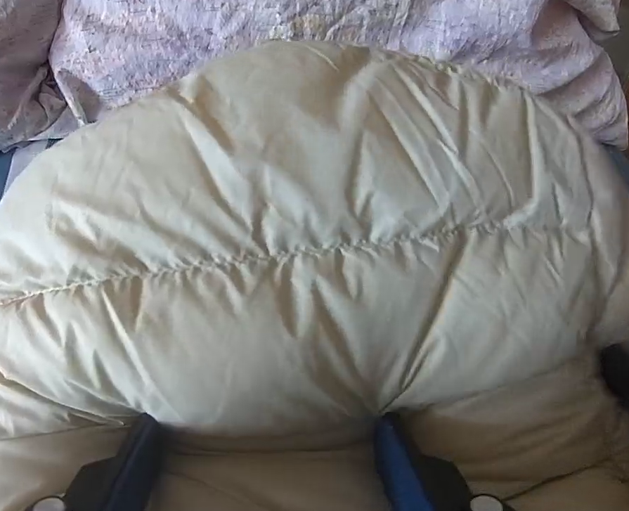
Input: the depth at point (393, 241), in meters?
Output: 0.109 m
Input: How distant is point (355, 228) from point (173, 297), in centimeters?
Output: 4.8 cm
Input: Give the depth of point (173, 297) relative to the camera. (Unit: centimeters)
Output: 10.2 cm
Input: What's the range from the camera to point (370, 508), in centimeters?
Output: 10.0 cm
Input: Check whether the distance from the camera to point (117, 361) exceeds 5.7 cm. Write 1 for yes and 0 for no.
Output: 1
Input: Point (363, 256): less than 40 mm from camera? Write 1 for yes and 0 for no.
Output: 0
